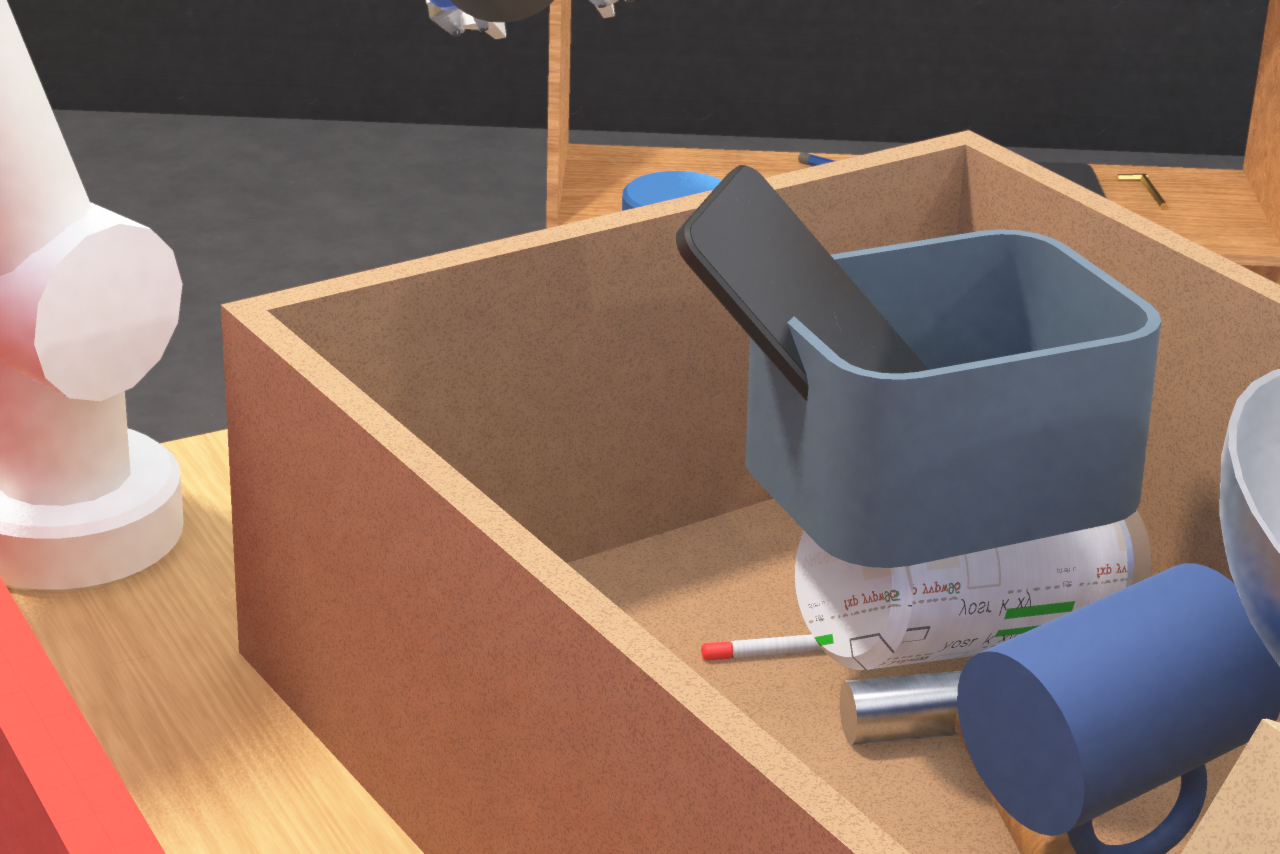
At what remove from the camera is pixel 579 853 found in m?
0.87

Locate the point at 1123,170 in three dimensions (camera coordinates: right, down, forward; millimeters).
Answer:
(437, -232, 2258)

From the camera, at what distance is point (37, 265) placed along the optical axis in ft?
3.52

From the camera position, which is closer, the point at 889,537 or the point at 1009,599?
the point at 889,537

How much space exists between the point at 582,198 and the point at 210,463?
94.8 centimetres

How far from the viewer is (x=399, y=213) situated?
3.70 m

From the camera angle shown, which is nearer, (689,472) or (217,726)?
(217,726)

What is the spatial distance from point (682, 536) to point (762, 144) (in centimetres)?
284.4

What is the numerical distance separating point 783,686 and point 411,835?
0.620 feet

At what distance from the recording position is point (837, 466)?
974 mm

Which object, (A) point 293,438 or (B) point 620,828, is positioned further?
(A) point 293,438

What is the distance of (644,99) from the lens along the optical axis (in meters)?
3.99

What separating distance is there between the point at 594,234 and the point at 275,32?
2958 millimetres

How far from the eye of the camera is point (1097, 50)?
3.94m

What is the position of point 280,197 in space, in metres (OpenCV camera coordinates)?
(-0.538, -0.343, 3.742)

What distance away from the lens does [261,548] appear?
1052 mm

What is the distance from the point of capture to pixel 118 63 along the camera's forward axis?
3.99m

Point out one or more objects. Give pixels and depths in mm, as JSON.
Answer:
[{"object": "mug", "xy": [1118, 706], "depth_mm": 889}]
